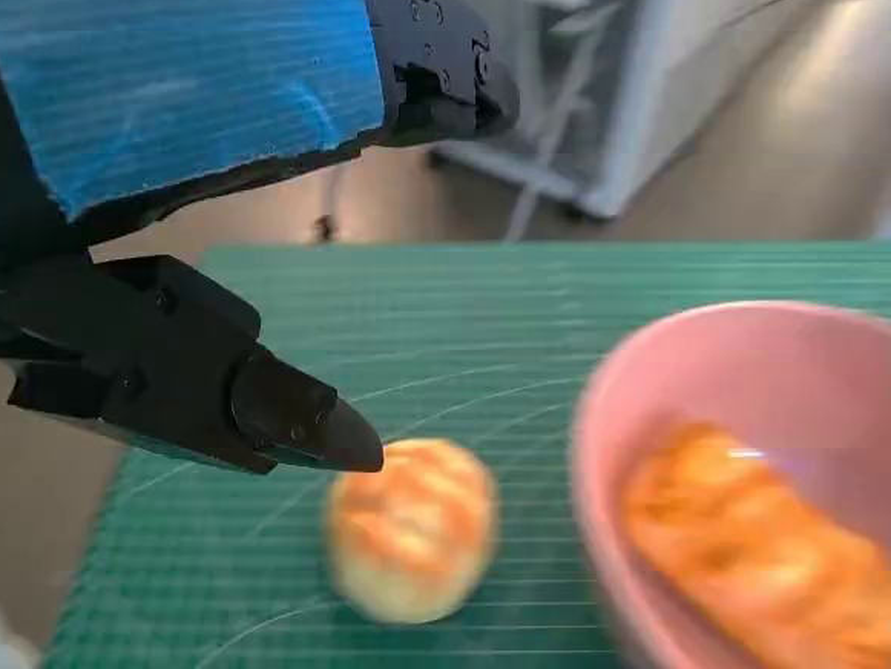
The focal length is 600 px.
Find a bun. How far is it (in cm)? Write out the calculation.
Pixel: (411, 528)
Edge pixels: (411, 439), (411, 623)
Span in the image = 623 − 439 = 184 px
Real span ≈ 7.4 cm
Depth = focal length × real span ÷ span in the image = 600 × 7.4 ÷ 184 = 24.1 cm
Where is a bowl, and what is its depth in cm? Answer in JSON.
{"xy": [707, 395], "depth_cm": 27.4}
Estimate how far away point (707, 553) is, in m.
0.226
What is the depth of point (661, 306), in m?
0.412
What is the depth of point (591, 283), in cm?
43.0
